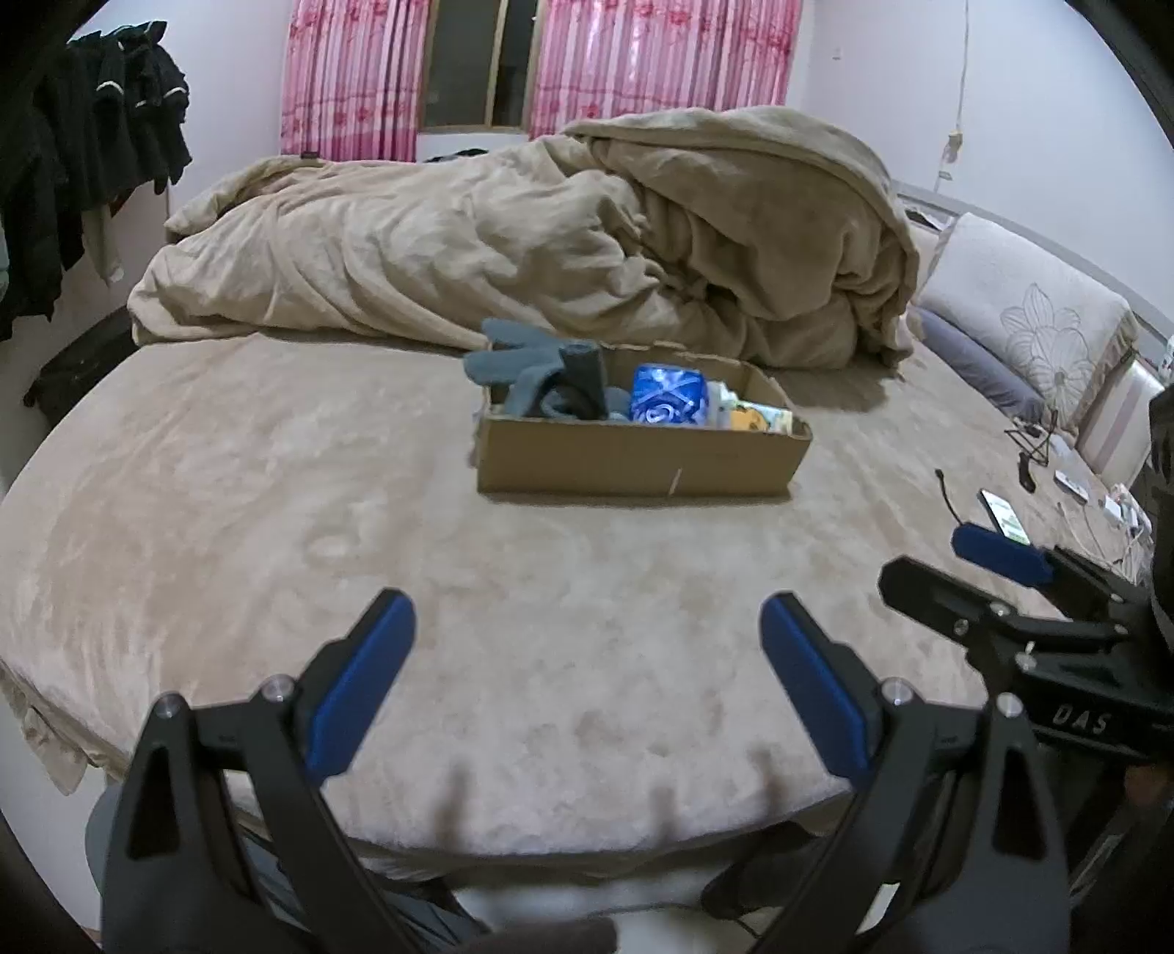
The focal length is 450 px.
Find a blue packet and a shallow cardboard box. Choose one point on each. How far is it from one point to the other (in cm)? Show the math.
Blue packet: pixel (666, 395), depth ≈ 34.6 cm
Shallow cardboard box: pixel (523, 455), depth ≈ 29.3 cm
Offset in the image plane ≈ 11.5 cm
Depth offset = 34.6 - 29.3 = 5.3 cm
Straight-line distance = √(offset in the image plane² + depth offset²) = √(11.5² + 5.3²) = 12.7 cm
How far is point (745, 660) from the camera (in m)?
0.244
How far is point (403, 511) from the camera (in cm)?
28.6
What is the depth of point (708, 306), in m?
0.526
